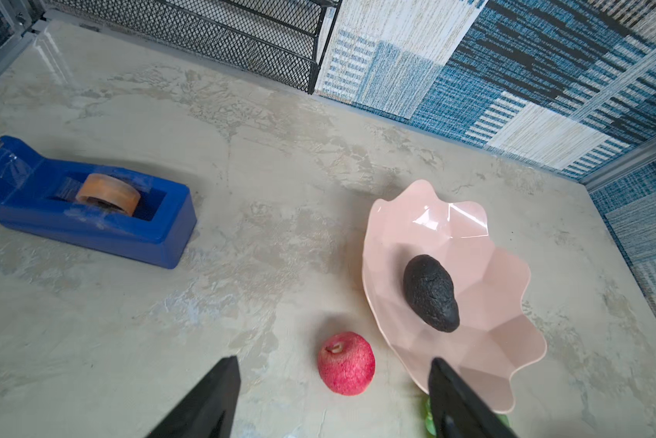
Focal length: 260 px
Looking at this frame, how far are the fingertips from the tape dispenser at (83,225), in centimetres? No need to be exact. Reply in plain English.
From the fingertips, the distance to the tape dispenser at (83,225) comes to 24 centimetres.
